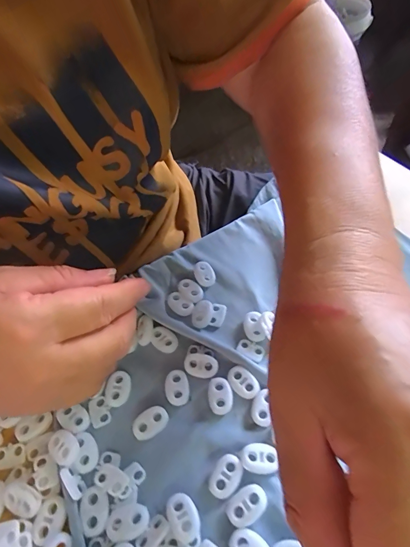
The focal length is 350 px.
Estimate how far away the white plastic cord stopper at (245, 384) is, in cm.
22.1
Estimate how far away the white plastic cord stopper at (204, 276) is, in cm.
27.5
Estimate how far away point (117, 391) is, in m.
0.223
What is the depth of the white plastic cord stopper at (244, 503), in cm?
18.4
